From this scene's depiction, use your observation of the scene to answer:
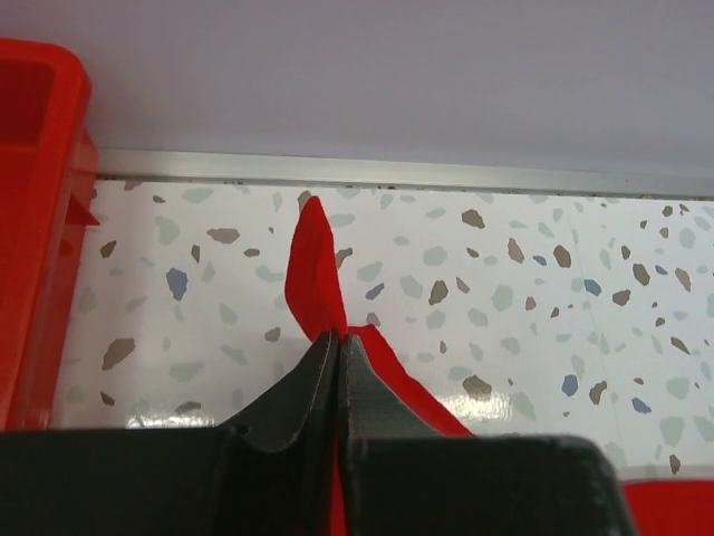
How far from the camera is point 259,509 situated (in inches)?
1.82

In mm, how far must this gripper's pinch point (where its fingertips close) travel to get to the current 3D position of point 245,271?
160

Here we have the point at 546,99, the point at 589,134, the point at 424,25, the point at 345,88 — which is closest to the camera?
the point at 424,25

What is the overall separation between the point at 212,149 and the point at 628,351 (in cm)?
34.6

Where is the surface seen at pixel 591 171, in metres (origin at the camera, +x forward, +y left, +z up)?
(0.378, -0.199, 0.088)

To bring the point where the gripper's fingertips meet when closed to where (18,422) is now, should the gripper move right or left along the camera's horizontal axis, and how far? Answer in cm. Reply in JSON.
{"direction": "left", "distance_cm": 13.6}

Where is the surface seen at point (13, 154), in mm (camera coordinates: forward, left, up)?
(278, 227, 76)

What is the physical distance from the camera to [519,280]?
32.6cm

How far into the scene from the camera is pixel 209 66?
0.253 metres

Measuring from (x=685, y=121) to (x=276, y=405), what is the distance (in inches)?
15.32

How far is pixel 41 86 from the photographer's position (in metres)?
0.237

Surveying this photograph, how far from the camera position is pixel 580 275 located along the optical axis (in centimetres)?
33.9

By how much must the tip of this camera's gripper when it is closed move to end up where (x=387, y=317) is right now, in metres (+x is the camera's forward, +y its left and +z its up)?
(0.149, -0.024, -0.007)

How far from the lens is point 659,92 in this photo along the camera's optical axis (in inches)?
11.69

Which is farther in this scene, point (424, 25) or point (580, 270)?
point (580, 270)

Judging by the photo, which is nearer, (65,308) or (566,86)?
(65,308)

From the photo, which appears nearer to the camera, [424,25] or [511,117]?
[424,25]

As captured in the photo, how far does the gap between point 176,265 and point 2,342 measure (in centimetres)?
11.2

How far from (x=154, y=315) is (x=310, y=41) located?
0.187 meters

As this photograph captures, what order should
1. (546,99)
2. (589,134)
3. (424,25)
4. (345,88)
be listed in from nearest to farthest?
(424,25), (345,88), (546,99), (589,134)

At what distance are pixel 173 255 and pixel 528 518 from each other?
290mm

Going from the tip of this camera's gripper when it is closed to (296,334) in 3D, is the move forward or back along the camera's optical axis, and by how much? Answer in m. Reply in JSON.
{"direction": "forward", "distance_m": 0.134}

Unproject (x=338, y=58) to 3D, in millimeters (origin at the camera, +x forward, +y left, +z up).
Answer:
(253, 15, 125)

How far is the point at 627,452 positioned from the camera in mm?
298

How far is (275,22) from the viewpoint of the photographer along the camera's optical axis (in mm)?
229

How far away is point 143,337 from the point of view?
0.264 meters

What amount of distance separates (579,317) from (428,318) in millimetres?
119
